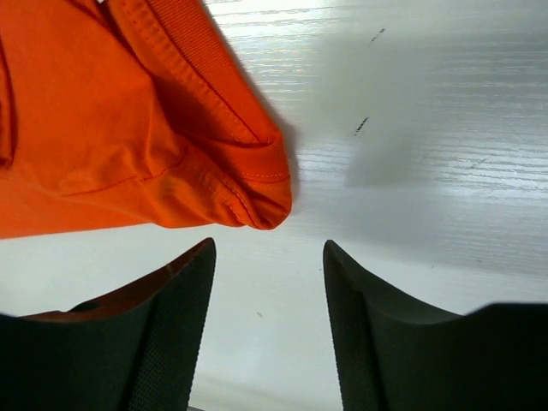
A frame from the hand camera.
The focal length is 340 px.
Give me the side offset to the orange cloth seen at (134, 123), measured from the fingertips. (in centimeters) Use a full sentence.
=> For the fingers to line up with the orange cloth seen at (134, 123), the hand should shift 6.6 centimeters to the left.
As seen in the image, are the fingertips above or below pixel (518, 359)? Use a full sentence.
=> The fingertips appear above pixel (518, 359) in the image.
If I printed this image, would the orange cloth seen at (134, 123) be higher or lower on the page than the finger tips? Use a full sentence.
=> In the image, the orange cloth seen at (134, 123) appears higher than the finger tips.
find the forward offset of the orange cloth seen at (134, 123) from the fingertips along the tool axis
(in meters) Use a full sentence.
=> Ignoring sideways offset, the orange cloth seen at (134, 123) is ahead of the fingertips along the gripper's pointing direction by 0.052 meters.
